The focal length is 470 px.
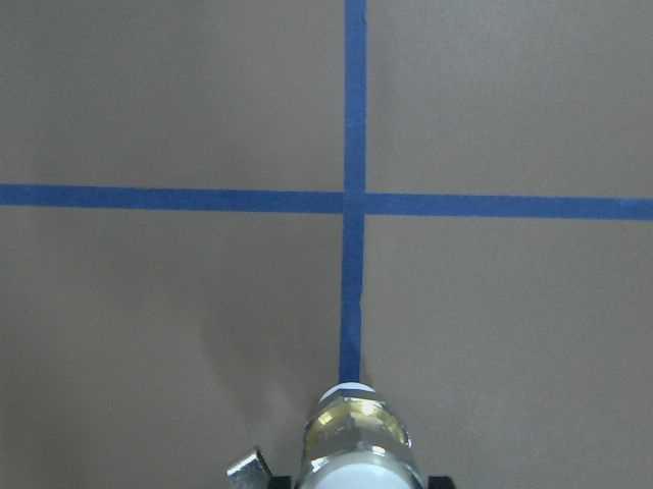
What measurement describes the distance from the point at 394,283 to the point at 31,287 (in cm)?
17.3

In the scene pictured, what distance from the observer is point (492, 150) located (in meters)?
0.217

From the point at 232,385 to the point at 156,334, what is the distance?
0.142 feet

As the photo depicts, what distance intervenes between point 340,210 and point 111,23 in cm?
13.6

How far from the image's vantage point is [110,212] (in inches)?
8.76

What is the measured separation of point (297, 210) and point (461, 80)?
9.5 cm

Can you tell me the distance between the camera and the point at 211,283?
0.734 feet

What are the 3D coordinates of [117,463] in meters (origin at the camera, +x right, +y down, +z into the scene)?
(-0.102, 0.106, 0.230)

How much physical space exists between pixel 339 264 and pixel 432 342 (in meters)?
0.057

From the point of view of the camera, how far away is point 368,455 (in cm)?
15.3

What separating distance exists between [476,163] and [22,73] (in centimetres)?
21.5

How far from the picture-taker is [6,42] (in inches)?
8.59

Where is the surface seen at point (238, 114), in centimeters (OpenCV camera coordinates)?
(-4.1, -6.1, 21.8)

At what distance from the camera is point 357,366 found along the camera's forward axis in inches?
8.81

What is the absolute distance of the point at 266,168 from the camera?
8.65 inches

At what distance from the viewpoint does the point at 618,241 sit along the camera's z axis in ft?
0.714

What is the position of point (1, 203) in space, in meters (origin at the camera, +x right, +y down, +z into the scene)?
(-0.154, -0.021, 0.223)

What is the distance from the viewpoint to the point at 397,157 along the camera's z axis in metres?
0.218
